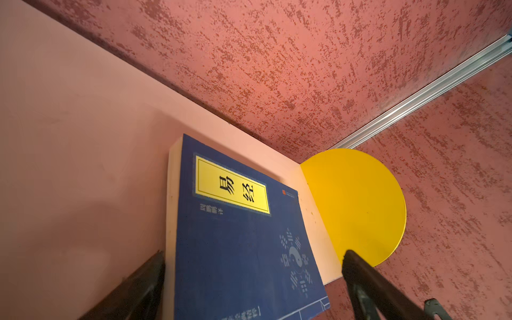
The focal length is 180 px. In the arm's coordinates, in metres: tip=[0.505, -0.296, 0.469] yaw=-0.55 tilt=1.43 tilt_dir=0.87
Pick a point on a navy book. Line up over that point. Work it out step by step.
Navy book: pixel (242, 270)
Going straight down, the gripper lands at: (217, 277)
Gap right in the picture ≈ 0.021 m
Gap up in the picture ≈ 0.009 m
Picture right, in the arm's axes = (cos(yaw), sin(yaw)) = (cos(-0.55), sin(-0.55)) = (0.853, -0.523)
Picture up, in the arm's axes = (-sin(yaw), cos(yaw)) = (0.523, 0.853)
Move = gap right × picture right + gap up × picture up = 0.021 × (0.853, -0.523) + 0.009 × (0.523, 0.853) = (0.023, -0.003) m
Goal = tip + move = (0.505, -0.296) + (0.023, -0.003) = (0.528, -0.299) m
Distance to move = √(0.023² + (-0.003)²) = 0.023 m
Lined up to begin with (within 0.02 m)? 0.023 ≥ 0.02, so no
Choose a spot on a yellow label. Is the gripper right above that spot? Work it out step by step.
Yellow label: pixel (221, 184)
Going straight down, the gripper lands at: (217, 277)
Gap right in the picture ≈ -0.013 m (measured parallel to the ground, though from here the point appears right of the landing spot)
Gap up in the picture ≈ 0.059 m
Picture right, in the arm's axes = (cos(yaw), sin(yaw)) = (cos(-0.55), sin(-0.55)) = (0.853, -0.523)
Picture up, in the arm's axes = (-sin(yaw), cos(yaw)) = (0.523, 0.853)
Move = gap right × picture right + gap up × picture up = -0.013 × (0.853, -0.523) + 0.059 × (0.523, 0.853) = (0.020, 0.057) m
Goal = tip + move = (0.505, -0.296) + (0.020, 0.057) = (0.525, -0.239) m
Distance to move = √(0.020² + 0.057²) = 0.060 m
Lined up (within 0.02 m)? 0.060 ≥ 0.02, so no
